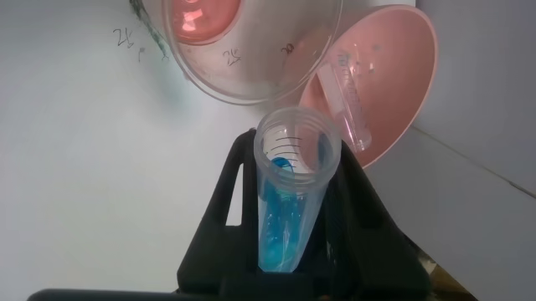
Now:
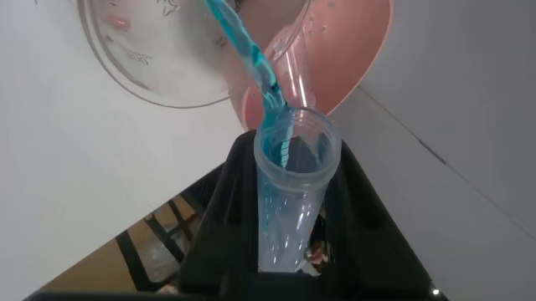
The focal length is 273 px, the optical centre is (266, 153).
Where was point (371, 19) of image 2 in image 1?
[416, 53]
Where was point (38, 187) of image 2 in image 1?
[120, 218]
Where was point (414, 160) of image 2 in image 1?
[506, 210]
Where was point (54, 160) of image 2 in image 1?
[135, 192]
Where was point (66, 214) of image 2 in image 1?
[138, 251]
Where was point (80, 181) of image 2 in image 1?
[153, 216]
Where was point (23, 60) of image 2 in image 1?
[125, 102]
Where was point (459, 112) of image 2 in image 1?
out of view
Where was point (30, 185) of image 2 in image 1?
[114, 215]
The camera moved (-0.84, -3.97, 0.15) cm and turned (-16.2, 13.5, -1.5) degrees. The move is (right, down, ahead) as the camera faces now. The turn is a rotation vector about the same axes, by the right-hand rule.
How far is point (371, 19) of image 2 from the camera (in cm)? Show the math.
Same point in image 1: (416, 53)
Lens distortion: small
Corrected for the turn = (416, 53) rotated by (16.2, -13.5, 1.5) degrees = (359, -27)
Disparity in y = -27 - 19 = -46 px
Pixels from centre = -27 - 153 = -180 px
Depth = (focal length * move down - pixels from centre * move ahead) / disparity = (273 * (-3.97) - (-180) * 0.15) / (-46) = (-1083.81 - (-27)) / (-46) = -1056.81 / (-46) = 23.0 cm
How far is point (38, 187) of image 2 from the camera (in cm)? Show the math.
Same point in image 1: (120, 218)
Lens distortion: small
Corrected for the turn = (120, 218) rotated by (16.2, -13.5, 1.5) degrees = (28, 138)
Disparity in y = 138 - 187 = -49 px
Pixels from centre = 138 - 153 = -15 px
Depth = (focal length * move down - pixels from centre * move ahead) / disparity = (273 * (-3.97) - (-15) * 0.15) / (-49) = (-1083.81 - (-2.25)) / (-49) = -1081.56 / (-49) = 22.1 cm
